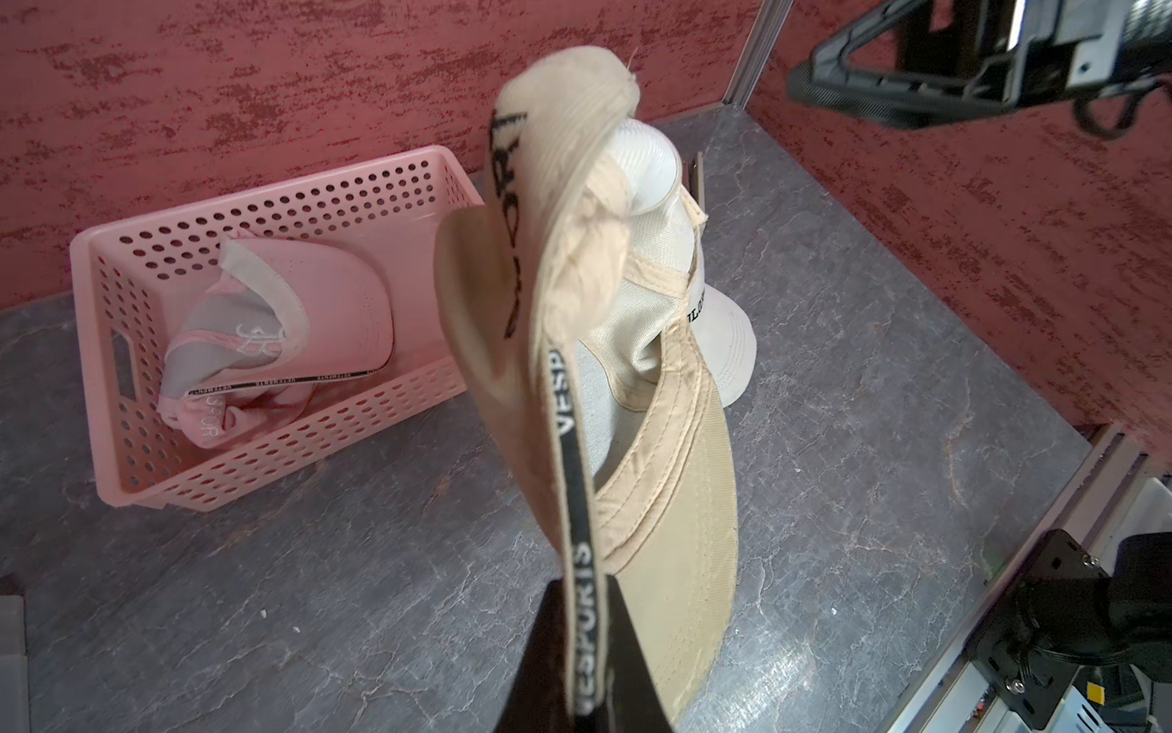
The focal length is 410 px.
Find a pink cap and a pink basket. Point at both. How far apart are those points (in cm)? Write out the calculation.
Pink cap: at (285, 317), depth ≈ 41.4 cm
Pink basket: at (266, 190), depth ≈ 40.8 cm
Gap across the image ≈ 11.8 cm
Depth gap = 41.4 - 40.8 = 0.6 cm
Total distance = sqrt(gap across the image^2 + depth gap^2) = sqrt(11.8^2 + 0.6^2) = 11.8 cm
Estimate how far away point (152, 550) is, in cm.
33.2
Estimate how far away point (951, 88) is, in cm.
18.0
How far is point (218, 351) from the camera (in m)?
0.37
